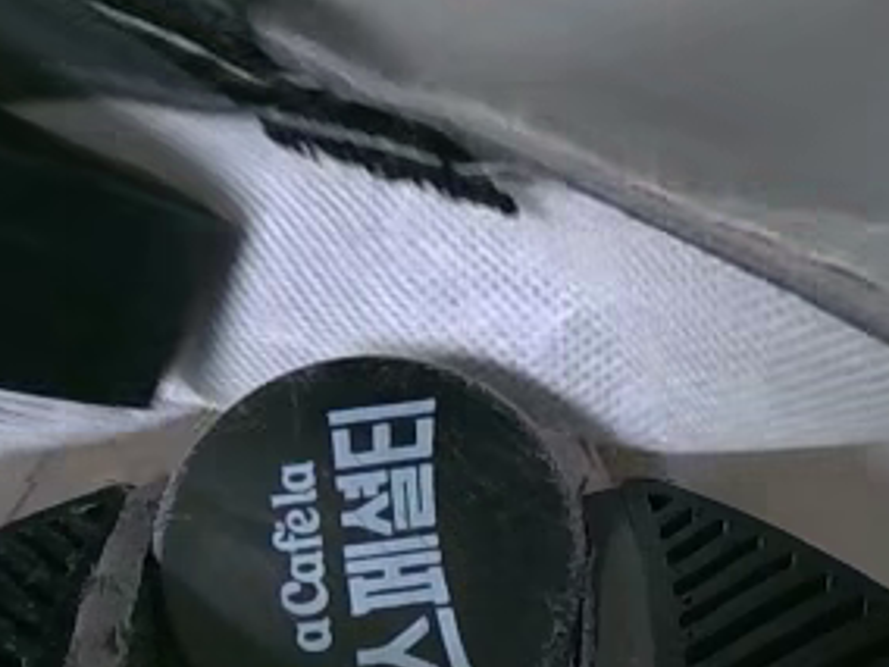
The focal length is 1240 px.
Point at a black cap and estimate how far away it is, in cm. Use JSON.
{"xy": [374, 533], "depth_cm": 10.6}
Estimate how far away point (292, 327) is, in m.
0.13
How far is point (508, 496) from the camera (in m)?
0.11
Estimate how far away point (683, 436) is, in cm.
12.0
